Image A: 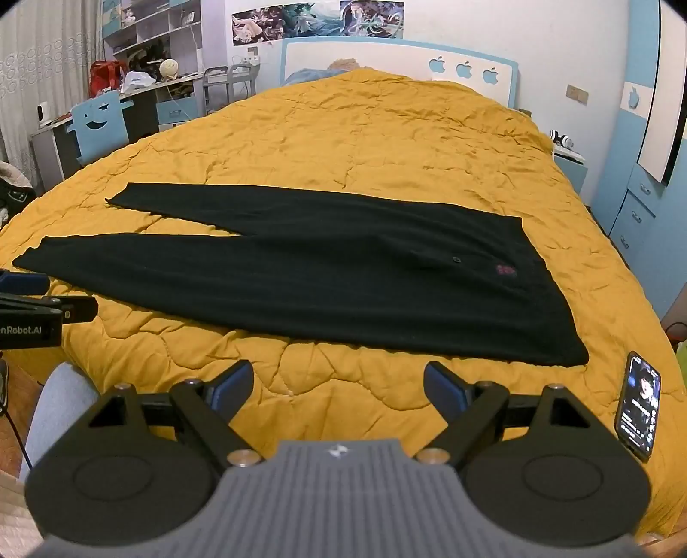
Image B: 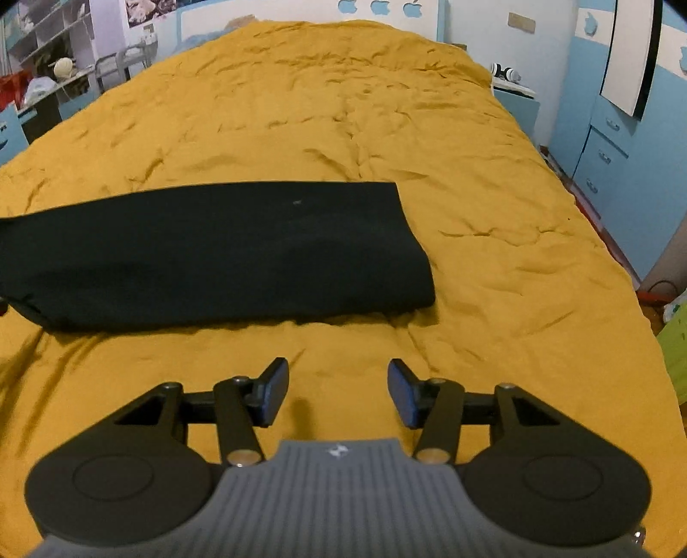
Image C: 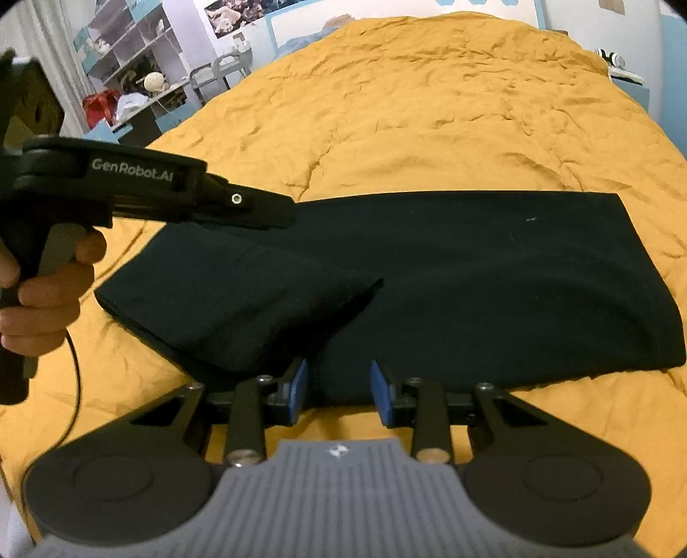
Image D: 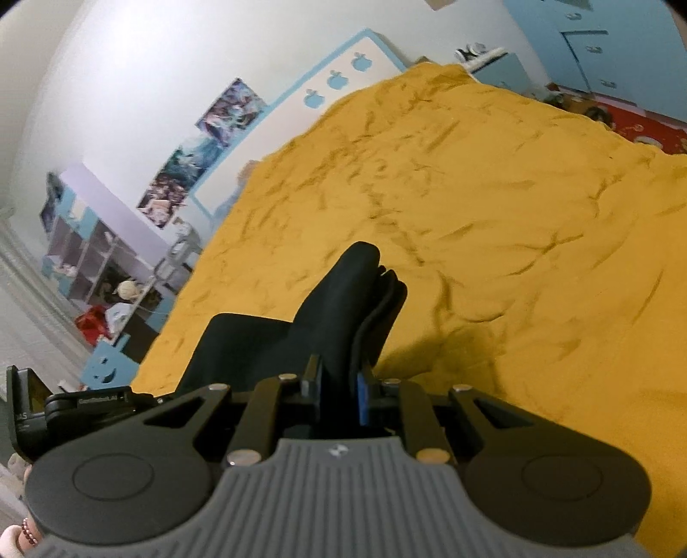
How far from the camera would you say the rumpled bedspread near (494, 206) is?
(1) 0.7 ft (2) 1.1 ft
2
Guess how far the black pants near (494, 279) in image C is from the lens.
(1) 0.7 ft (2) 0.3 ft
1
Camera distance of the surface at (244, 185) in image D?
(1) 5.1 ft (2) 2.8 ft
1
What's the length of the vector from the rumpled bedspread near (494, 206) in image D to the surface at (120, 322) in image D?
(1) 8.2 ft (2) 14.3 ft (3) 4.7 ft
1
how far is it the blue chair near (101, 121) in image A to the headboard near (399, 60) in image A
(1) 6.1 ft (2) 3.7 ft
1
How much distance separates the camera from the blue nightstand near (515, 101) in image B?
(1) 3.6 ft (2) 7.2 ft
1
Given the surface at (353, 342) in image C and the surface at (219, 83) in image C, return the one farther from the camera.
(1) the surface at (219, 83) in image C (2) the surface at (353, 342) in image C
1
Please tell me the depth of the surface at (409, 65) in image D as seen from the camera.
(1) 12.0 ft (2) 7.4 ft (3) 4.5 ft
3
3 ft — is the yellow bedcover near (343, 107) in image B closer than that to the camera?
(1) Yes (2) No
1
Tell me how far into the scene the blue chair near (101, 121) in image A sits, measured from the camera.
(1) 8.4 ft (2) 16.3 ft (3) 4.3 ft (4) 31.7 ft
3
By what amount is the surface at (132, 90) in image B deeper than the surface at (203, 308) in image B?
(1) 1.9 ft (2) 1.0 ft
1
